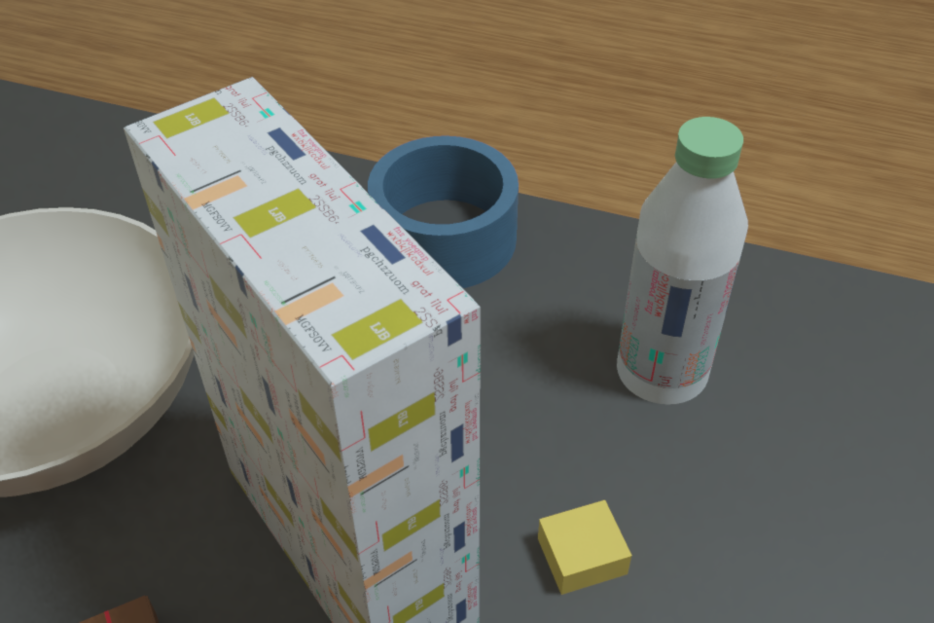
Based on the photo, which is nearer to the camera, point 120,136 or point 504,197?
point 504,197

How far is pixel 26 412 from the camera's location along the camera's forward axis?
1.946 ft

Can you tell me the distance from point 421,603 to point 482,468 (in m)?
0.134

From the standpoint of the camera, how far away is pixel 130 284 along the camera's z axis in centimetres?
62.8

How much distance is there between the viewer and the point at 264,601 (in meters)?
0.519

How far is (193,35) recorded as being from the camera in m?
1.990

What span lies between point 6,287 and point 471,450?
37.4 centimetres

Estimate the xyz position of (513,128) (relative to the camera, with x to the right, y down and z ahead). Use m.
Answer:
(0.079, -0.315, 1.793)

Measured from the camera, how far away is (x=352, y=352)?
31.9 centimetres

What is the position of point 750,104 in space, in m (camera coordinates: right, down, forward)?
(0.498, -0.363, 1.833)

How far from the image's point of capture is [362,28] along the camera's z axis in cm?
200.2

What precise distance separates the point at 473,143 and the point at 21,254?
0.288 metres

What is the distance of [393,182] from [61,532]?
29.2cm

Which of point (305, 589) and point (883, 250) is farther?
point (883, 250)

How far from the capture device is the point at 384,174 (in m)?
0.663

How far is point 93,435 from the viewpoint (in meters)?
0.582

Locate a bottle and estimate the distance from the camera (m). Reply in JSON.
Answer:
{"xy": [684, 267], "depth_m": 0.517}

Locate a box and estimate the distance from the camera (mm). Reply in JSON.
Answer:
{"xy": [323, 357], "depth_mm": 318}

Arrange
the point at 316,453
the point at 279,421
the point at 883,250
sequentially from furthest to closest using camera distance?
the point at 883,250
the point at 279,421
the point at 316,453
